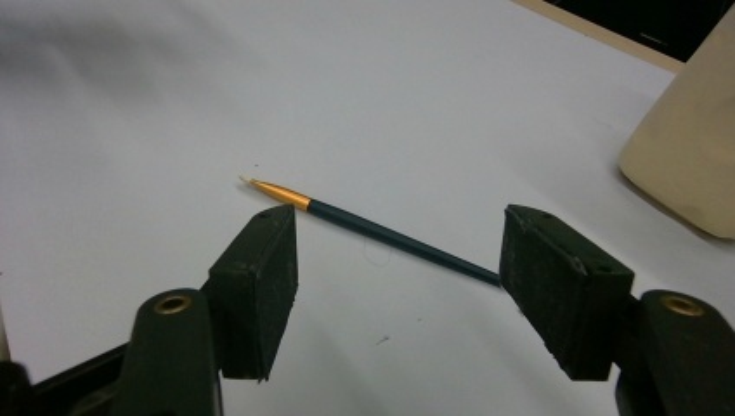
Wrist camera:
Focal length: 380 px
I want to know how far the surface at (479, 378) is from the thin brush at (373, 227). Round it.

3 inches

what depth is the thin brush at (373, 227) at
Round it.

8 inches

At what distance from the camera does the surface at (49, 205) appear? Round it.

7 inches

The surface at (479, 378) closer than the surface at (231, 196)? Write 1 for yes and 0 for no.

1

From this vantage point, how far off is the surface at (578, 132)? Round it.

11 inches

